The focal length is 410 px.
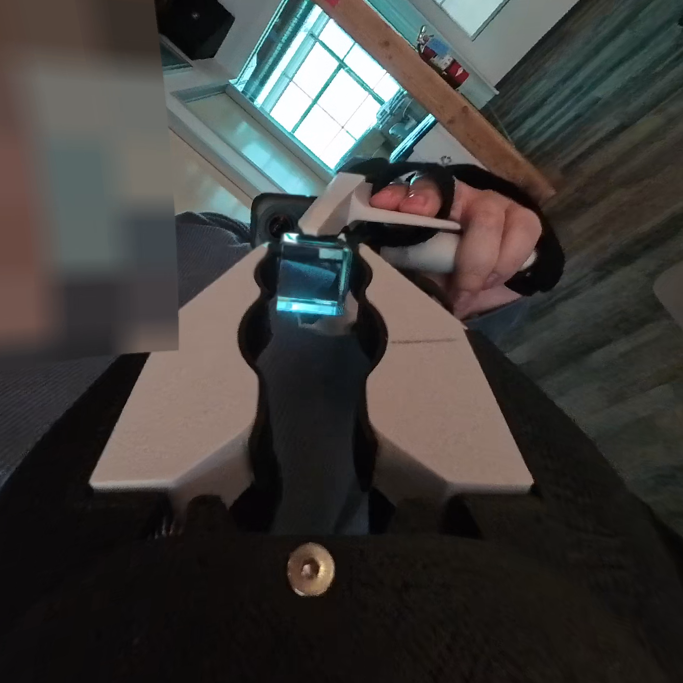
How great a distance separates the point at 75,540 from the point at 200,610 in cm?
2.2

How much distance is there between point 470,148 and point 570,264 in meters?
0.974

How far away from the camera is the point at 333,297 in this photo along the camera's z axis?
13.8 cm

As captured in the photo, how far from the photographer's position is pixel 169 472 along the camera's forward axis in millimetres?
67

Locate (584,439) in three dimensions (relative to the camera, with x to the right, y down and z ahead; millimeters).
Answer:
(41, 15, 76)

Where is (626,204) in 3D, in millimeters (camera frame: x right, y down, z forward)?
(1321, -660, 1926)

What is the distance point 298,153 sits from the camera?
3.792 meters

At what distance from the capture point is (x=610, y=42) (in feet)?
11.136

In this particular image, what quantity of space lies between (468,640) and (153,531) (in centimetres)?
4.2

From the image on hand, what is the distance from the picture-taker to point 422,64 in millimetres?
2189

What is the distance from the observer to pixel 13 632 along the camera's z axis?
50 mm

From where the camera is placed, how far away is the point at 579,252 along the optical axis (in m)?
1.989

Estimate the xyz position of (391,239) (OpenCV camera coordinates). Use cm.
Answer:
(2.6, -5.6, 21.3)

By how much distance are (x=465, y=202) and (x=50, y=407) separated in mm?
271

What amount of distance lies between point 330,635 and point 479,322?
25.5cm

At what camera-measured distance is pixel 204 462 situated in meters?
0.069

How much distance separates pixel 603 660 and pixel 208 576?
44mm

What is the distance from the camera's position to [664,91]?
226.9 centimetres
